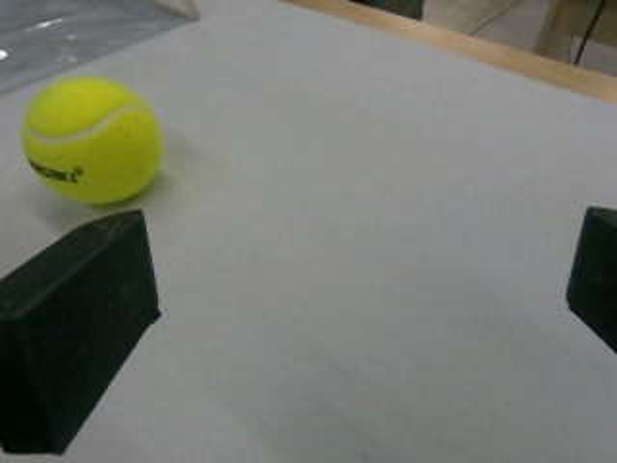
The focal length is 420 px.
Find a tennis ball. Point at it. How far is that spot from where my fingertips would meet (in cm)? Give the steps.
Where the fingertips would meet: pixel (364, 255), depth ≈ 11.2 cm
Tennis ball: pixel (91, 130), depth ≈ 19.7 cm
Ahead = object depth − fingertip depth = 19.7 − 11.2 = 8.5 cm
Right of the fingertips ≈ -12.2 cm
Down from the fingertips ≈ -5.4 cm
Distance = √(ahead² + right² + down²) = √(8.5² + (-12.2)² + (-5.4)²) = 15.8 cm
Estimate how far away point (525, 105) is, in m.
0.316
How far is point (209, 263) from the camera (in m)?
0.211
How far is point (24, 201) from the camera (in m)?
0.239
